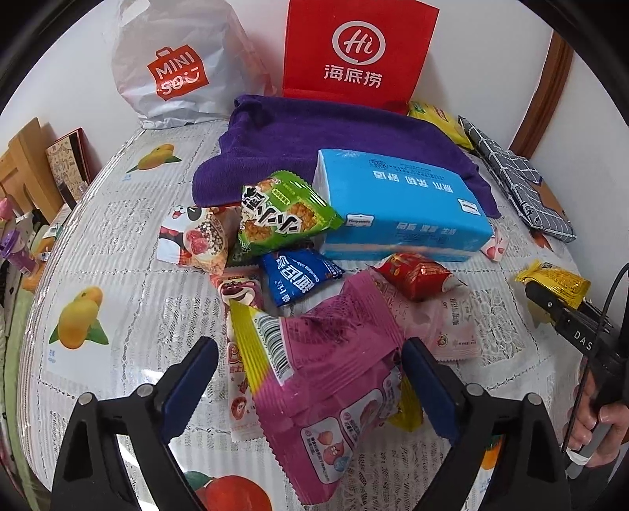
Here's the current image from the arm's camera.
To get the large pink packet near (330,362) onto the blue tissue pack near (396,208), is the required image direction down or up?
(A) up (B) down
(A) up
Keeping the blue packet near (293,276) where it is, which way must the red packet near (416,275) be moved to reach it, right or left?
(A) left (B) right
(A) left
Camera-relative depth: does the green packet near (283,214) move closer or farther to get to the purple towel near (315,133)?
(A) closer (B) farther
(B) farther
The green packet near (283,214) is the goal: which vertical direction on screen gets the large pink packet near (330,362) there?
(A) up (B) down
(A) up
